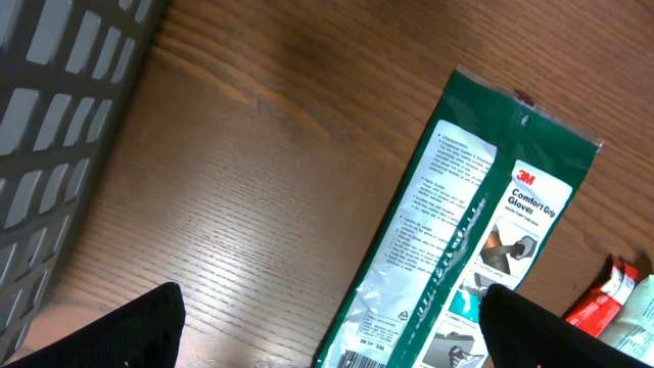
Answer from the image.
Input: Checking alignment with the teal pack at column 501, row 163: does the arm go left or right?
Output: right
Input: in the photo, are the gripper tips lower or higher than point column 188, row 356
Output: higher
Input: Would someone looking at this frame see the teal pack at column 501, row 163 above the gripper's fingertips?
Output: yes
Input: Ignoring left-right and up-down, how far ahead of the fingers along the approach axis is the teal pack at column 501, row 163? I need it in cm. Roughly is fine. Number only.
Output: 17
